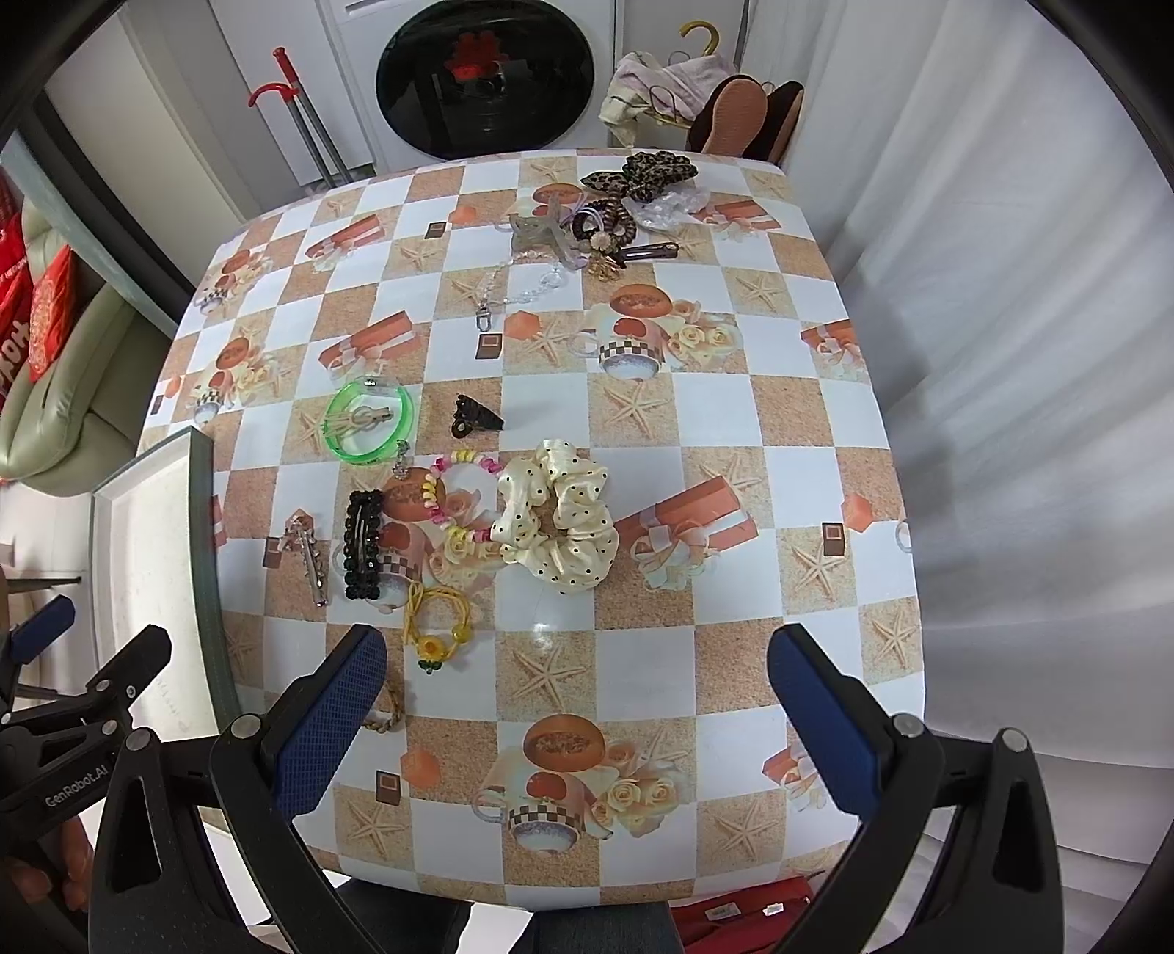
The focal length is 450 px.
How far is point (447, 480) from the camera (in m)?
0.323
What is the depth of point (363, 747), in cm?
26.8
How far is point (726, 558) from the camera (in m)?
0.303
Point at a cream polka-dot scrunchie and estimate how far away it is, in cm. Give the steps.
Pixel: (572, 561)
Endpoints: (499, 482), (617, 544)
Size in pixels = sqrt((617 - 499)^2 + (544 - 482)^2) = 133 px
Actual size: about 8.8 cm
Depth = focal length * actual size / size in pixels = 450 * 8.8 / 133 = 29.8 cm
